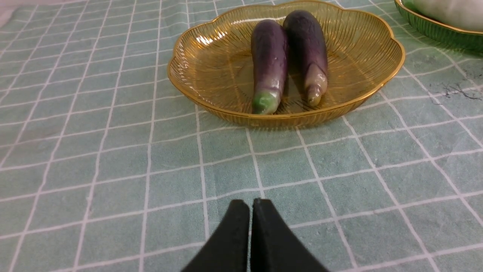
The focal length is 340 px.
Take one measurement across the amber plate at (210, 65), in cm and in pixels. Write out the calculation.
Physical size ≈ 23.6 cm
Opposite edges: (168, 73), (405, 55)
Apparent size = √((405 − 168)² + (73 − 55)²) = 238 px
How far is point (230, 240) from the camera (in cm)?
8.7
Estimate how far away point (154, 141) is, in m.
0.34
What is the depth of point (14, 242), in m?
0.27
